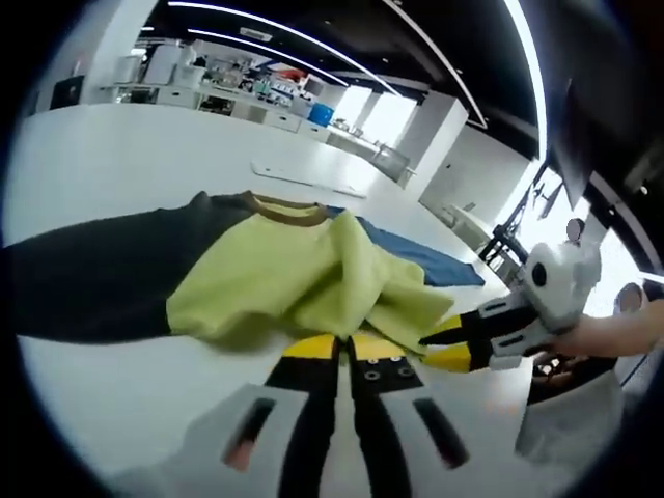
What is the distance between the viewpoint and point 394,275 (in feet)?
0.91

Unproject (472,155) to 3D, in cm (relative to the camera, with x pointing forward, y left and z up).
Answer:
(423.2, -313.0, 207.0)

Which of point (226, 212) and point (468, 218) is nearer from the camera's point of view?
point (226, 212)

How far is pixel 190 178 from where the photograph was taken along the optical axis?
25.5 cm

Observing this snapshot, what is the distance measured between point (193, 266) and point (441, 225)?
0.80m

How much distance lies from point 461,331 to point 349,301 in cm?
13.6

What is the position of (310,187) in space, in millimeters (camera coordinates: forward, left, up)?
(434, 61, 112)

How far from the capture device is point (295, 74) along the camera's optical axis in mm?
5215

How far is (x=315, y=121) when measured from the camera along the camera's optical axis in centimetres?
241.1

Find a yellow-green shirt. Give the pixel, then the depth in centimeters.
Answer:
(301, 280), 16.4 centimeters

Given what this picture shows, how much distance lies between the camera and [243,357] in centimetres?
12.3

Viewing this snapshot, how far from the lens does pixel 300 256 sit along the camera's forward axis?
0.23 m

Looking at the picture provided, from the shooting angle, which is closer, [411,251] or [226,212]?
[226,212]

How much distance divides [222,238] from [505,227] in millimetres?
1037

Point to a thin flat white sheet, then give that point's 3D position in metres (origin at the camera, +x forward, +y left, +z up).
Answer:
[306,178], at (0.460, 0.075, 0.138)

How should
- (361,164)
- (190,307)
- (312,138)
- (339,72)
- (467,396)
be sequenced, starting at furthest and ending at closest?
(339,72), (312,138), (361,164), (467,396), (190,307)

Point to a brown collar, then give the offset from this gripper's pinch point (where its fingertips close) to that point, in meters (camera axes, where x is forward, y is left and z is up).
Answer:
(285, 211), offset (0.173, 0.074, 0.094)

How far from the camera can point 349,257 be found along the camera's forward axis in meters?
0.17

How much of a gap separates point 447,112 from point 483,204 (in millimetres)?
2157

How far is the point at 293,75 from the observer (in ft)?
17.09

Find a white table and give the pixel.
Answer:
(114,156)
